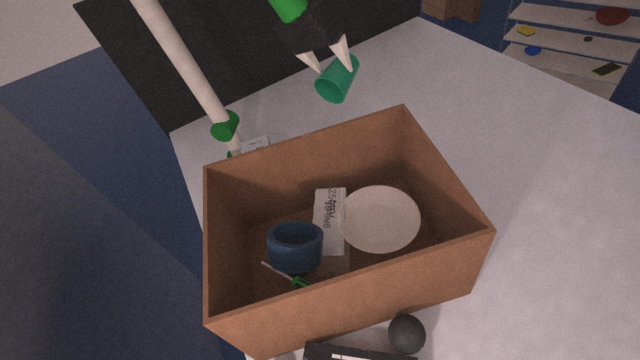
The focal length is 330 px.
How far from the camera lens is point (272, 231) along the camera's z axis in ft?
1.829

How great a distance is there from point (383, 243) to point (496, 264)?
218 millimetres

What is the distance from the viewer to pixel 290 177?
68.6 cm

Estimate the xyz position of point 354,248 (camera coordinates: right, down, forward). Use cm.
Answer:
(7.3, 14.4, 68.9)

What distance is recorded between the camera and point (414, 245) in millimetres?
668

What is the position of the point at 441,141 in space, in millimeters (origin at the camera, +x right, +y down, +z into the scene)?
(312, -100, 841)

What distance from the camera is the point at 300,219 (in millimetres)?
762

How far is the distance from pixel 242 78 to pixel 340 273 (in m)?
0.755

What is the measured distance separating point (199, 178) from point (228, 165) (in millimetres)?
341

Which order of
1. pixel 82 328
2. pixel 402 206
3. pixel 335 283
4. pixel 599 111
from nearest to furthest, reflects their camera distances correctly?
pixel 335 283 → pixel 402 206 → pixel 82 328 → pixel 599 111

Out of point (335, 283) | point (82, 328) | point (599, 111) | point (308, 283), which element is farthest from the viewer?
point (599, 111)

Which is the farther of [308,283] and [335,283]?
[308,283]

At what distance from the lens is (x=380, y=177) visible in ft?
2.487

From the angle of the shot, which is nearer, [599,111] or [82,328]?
[82,328]

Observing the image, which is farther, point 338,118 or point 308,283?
point 338,118

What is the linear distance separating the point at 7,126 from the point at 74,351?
0.590 m

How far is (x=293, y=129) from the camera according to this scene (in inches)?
38.65

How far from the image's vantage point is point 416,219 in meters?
0.610

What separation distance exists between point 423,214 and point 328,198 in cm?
20.6

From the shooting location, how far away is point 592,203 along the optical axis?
2.155 feet

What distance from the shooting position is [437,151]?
1.747ft

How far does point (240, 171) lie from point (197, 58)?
1.771 feet

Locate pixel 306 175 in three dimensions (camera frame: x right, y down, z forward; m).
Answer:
(-0.028, -0.010, 0.693)
